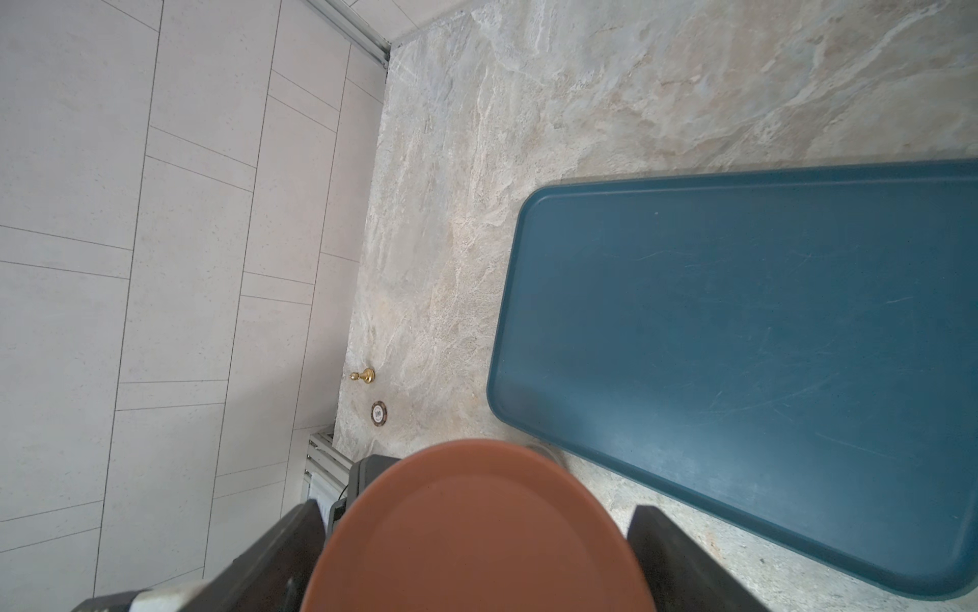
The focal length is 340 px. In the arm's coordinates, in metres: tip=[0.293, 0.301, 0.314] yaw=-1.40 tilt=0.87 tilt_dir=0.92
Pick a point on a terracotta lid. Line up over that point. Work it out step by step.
Terracotta lid: pixel (473, 528)
Going straight down, the gripper lands at: (475, 520)
Gap right in the image ≈ 0.010 m
Gap up in the image ≈ 0.005 m (measured in the arm's xy plane; from this camera angle, the point appears below the landing spot)
Image right, in the arm's axes = (cos(yaw), sin(yaw)) = (cos(-1.40), sin(-1.40)) = (0.170, -0.985)
Image up, in the arm's axes = (-sin(yaw), cos(yaw)) = (0.985, 0.170)
Move = gap right × image right + gap up × image up = 0.010 × (0.170, -0.985) + 0.005 × (0.985, 0.170) = (0.007, -0.009) m
Target = tip + move = (0.293, 0.301) + (0.007, -0.009) = (0.300, 0.292) m
Length of the move = √(0.007² + (-0.009)²) = 0.011 m
Lined up to begin with (within 0.02 m)? 0.011 < 0.02, so yes
